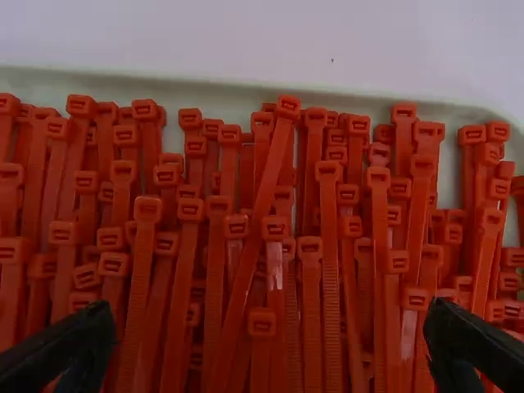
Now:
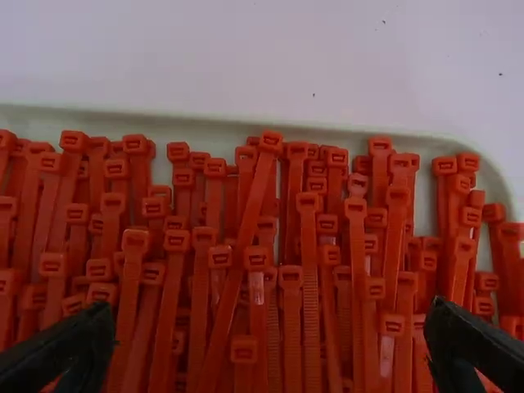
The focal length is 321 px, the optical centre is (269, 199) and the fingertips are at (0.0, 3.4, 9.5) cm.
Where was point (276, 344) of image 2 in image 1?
[295, 317]
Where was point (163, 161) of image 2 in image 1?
[174, 128]
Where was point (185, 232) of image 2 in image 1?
[199, 201]
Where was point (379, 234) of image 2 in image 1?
[402, 206]
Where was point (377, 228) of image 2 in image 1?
[401, 200]
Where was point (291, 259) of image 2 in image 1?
[310, 231]
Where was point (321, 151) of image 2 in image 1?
[341, 118]
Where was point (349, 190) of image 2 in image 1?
[370, 160]
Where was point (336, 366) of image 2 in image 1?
[356, 340]
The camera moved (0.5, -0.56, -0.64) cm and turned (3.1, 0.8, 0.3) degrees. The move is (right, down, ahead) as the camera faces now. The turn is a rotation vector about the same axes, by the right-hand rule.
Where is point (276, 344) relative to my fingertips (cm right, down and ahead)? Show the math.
In image 1: (295, 317)
Lens distortion: small, but the shift is too small to rely on once the turn is undone
Depth: about 11.9 cm
Right of the camera = (x - centre x) * depth / focal length = (276 - 269) * 11.9 / 321 = 0.3 cm
Down from the camera = (y - centre y) * depth / focal length = (344 - 199) * 11.9 / 321 = 5.4 cm
From the fingertips = (right, down, depth) - fingertips = (0.3, 5.4, 11.9) - (0.0, 3.4, 9.5) = (0.3, 2.0, 2.4) cm
Between the fingers? no
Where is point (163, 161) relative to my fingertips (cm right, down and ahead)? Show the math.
In image 1: (174, 128)
Lens distortion: small
Without the rotation = (174, 128) rotated by (-3.1, -0.8, -0.3) degrees = (170, 146)
Parallax in y = 146 - 161 = -15 px
Pixels from centre = 146 - 199 = -53 px
Depth = (focal length * move down - pixels from centre * move ahead) / parallax = (321 * (-0.56) - (-53) * (-0.64)) / (-15) = (-179.76 - 33.92) / (-15) = -213.68 / (-15) = 14.2 cm
Right of the camera = (x - centre x) * depth / focal length = (163 - 269) * 14.2 / 321 = -4.7 cm
Down from the camera = (y - centre y) * depth / focal length = (161 - 199) * 14.2 / 321 = -1.7 cm
From the fingertips = (right, down, depth) - fingertips = (-4.7, -1.7, 14.2) - (0.0, 3.4, 9.5) = (-4.7, -5.1, 4.7) cm
Between the fingers? no
